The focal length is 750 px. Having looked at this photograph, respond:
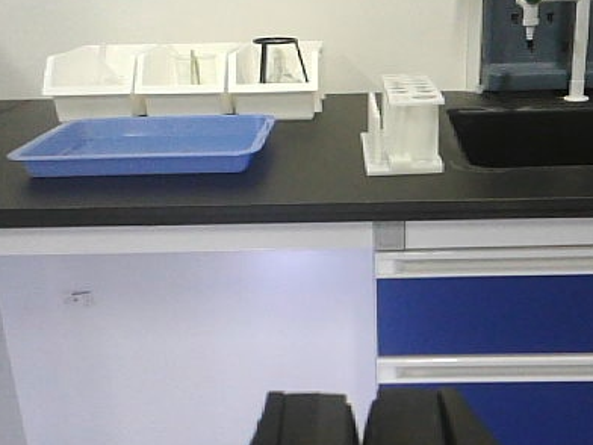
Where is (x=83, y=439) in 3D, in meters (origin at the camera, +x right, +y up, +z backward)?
(-0.399, -0.412, -1.444)

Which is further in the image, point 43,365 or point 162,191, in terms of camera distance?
point 43,365

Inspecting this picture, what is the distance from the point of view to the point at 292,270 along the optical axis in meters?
1.294

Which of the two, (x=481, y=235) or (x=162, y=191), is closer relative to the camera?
(x=481, y=235)

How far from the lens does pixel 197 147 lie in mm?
1150

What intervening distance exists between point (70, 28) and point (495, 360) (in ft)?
3.678

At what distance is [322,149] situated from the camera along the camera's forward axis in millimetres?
1105

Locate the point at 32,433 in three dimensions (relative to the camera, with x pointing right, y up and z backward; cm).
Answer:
(-49.4, -39.9, -144.9)

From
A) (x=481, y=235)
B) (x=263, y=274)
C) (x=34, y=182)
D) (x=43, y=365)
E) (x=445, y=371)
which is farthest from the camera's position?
(x=43, y=365)

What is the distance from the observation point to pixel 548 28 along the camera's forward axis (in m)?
1.434

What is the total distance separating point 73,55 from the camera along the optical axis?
1427 millimetres

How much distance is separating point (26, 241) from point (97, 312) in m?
0.461

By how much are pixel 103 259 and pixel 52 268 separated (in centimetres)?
9.5

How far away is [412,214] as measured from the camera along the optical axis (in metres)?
0.859

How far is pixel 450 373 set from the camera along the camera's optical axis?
932 mm

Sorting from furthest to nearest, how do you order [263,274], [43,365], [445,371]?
[43,365]
[263,274]
[445,371]

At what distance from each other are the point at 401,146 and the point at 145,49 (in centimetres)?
73.9

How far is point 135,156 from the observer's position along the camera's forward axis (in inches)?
38.56

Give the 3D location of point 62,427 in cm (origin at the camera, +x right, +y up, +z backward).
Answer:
(-43.6, -38.7, -143.9)

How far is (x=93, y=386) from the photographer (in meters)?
1.405

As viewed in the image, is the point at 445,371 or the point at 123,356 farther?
the point at 123,356

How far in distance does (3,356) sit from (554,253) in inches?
38.92

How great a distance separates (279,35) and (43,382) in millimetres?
806
